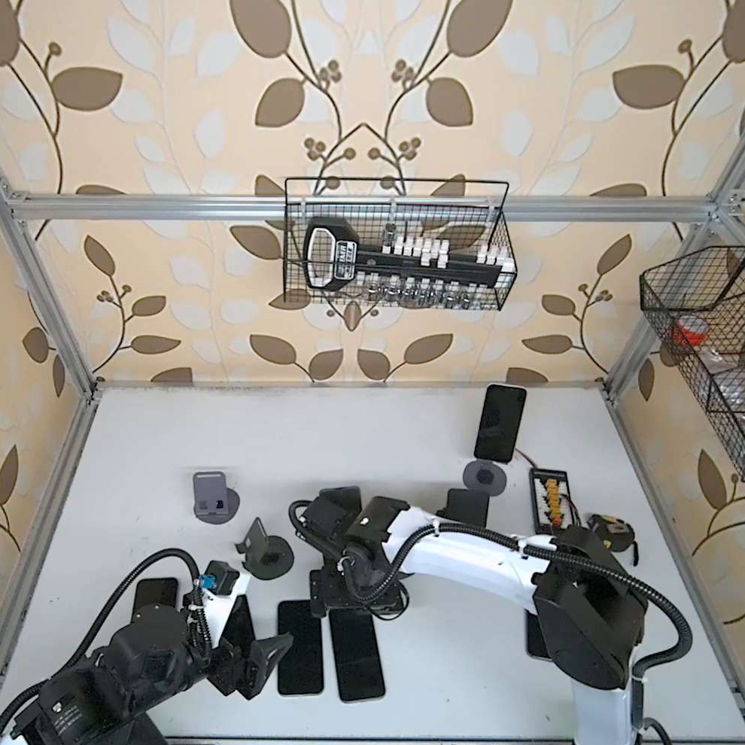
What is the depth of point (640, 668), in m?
0.527
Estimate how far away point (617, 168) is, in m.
0.904
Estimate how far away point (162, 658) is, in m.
0.540
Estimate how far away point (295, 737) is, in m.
0.793
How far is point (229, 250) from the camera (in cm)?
101.5
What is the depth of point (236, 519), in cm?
101.9
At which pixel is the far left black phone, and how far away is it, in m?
(147, 590), 0.934 m
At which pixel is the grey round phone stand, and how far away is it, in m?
(214, 502), 0.990 m
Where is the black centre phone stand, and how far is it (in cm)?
(349, 496), 90.8 cm
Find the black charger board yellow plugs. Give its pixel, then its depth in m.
(553, 506), 1.009 m
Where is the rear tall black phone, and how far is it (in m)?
(496, 439), 0.996 m
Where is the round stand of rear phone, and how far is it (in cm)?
(487, 476), 107.4 cm
